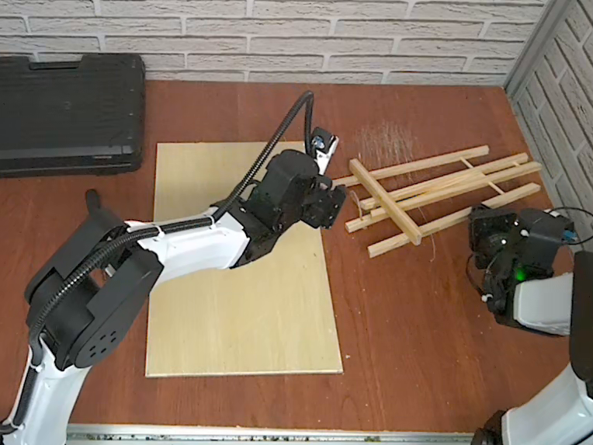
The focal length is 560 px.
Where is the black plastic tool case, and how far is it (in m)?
(14, 119), 1.073 m
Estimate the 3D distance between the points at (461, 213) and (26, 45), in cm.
91.0
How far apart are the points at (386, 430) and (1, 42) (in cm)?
100.6
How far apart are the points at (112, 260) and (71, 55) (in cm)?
73.6
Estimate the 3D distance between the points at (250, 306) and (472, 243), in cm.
37.0
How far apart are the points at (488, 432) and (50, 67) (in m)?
0.977
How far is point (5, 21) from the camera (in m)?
1.142
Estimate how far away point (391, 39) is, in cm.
118.4
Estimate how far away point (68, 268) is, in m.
0.545
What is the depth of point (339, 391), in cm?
84.2
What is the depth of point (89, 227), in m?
0.552
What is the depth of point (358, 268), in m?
0.971
